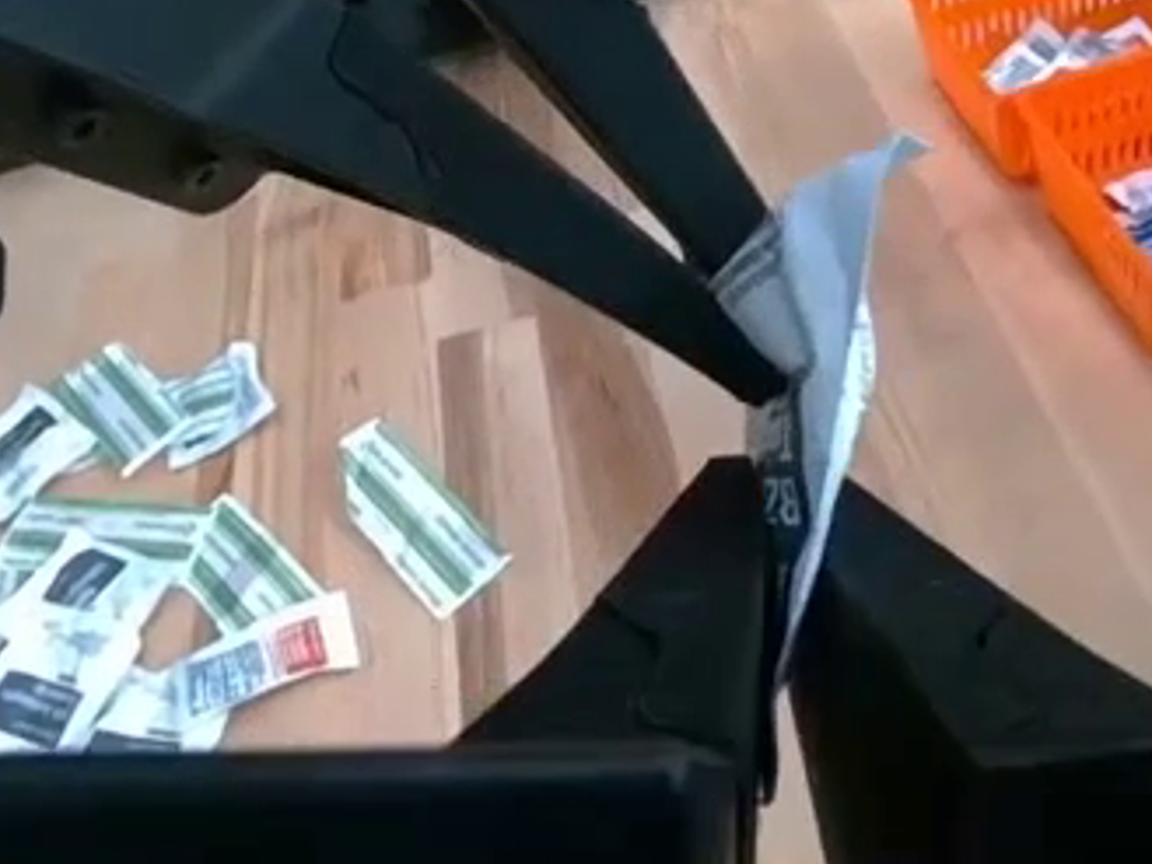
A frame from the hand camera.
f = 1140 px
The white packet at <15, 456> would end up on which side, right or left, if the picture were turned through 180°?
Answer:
right
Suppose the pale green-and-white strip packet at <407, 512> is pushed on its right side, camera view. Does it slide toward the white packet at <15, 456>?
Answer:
yes
